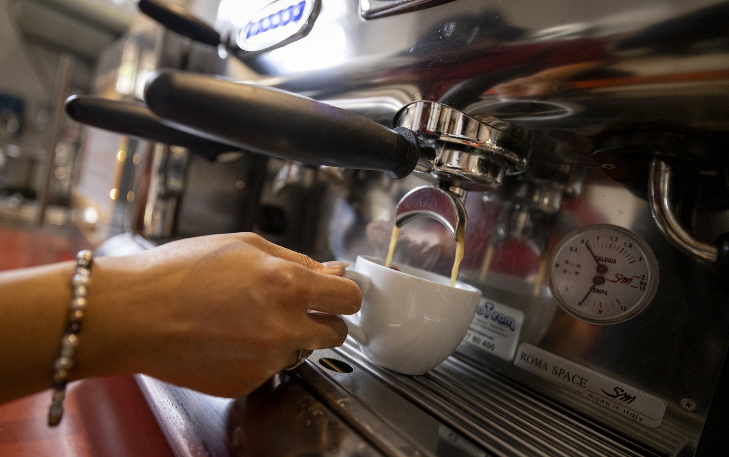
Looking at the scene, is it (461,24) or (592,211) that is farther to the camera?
(592,211)

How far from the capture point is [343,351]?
366 millimetres

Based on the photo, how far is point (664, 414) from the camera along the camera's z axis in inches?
12.8

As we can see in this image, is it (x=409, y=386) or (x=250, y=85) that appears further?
(x=409, y=386)

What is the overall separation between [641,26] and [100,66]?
2341 millimetres

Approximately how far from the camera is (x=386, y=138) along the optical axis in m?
0.27

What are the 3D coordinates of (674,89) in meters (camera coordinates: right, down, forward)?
(0.16, -0.07, 0.22)

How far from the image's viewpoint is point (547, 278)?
39cm

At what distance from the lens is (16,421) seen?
0.33 metres

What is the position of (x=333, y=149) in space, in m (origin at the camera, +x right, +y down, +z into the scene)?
(-0.02, -0.05, 0.26)

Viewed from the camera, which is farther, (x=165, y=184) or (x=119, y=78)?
(x=119, y=78)

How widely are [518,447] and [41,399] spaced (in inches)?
14.9

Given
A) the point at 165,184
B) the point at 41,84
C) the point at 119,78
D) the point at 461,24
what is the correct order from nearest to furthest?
1. the point at 461,24
2. the point at 165,184
3. the point at 119,78
4. the point at 41,84

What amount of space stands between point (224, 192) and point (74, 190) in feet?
3.71

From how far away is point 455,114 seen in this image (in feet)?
1.01

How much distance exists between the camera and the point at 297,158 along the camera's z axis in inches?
10.5

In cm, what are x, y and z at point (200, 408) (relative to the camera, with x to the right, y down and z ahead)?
(-10, 11, 27)

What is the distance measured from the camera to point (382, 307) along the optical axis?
321mm

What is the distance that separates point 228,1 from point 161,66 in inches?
5.6

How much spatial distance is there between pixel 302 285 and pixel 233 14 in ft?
1.50

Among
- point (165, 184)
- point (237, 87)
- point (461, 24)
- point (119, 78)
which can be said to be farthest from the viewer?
point (119, 78)

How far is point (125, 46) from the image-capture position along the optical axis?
1.34 metres

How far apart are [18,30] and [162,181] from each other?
9.56 ft
